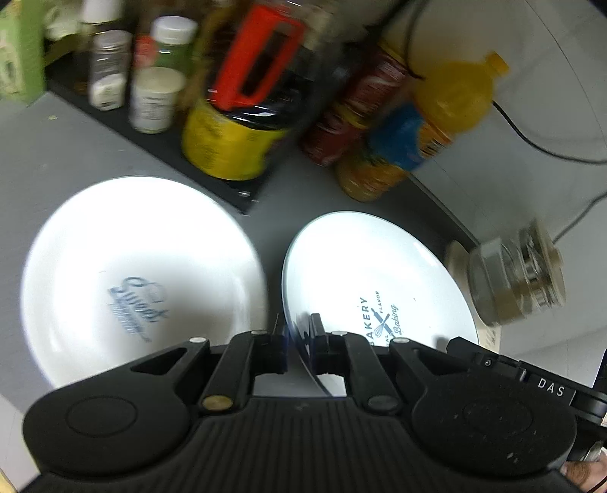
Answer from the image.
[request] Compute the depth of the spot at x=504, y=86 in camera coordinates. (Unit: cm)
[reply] It's 25.8 cm away.
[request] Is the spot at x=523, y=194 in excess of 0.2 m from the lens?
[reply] yes
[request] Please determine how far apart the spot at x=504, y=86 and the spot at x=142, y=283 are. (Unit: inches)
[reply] Straight line: 18.9 in.
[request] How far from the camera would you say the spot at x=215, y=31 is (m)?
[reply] About 0.196 m.
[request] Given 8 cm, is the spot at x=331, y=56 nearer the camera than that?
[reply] no
